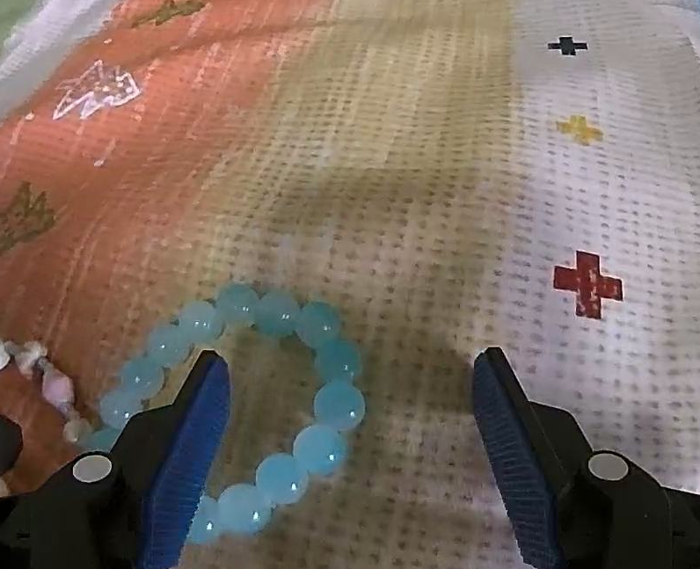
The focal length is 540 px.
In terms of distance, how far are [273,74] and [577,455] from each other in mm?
171

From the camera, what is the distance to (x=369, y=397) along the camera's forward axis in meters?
0.124

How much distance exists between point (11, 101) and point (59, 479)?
21.1 centimetres

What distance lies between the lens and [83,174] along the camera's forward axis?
0.577 ft

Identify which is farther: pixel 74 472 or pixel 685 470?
pixel 685 470

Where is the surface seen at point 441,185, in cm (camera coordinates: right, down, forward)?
(2.7, -2.9, 15.4)

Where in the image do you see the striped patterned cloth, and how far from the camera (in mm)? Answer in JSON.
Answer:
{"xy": [626, 152], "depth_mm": 154}

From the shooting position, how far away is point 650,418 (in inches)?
4.36

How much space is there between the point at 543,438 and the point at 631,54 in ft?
0.564

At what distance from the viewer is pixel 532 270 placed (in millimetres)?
136

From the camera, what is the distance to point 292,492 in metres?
0.113

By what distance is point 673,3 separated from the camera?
20.6cm

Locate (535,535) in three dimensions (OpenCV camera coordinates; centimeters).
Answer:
(2.9, 4.0, 7.6)

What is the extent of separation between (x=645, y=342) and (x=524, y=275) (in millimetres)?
36

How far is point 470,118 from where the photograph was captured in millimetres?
170

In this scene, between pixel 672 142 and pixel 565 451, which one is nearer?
pixel 565 451

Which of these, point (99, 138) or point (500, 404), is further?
point (99, 138)

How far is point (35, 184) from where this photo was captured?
17.7cm
